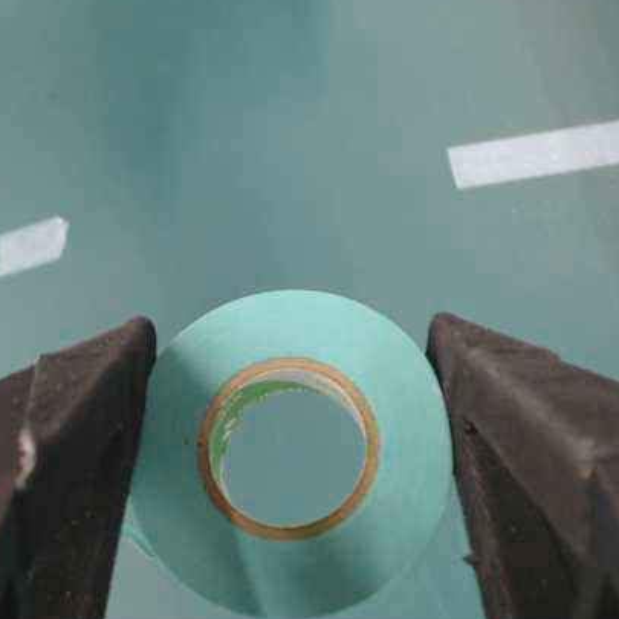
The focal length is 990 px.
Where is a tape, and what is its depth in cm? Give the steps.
Pixel: (265, 344)
Opposite edges: (269, 616), (323, 293)
Apparent size = sqrt((323 - 269)^2 + (616 - 293)^2) = 327 px
Physical size: about 5.1 cm
Depth = focal length * physical size / apparent size = 990 * 5.1 / 327 = 15.4 cm
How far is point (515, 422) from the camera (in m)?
0.118
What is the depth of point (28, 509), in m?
0.095
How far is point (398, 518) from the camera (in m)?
0.147
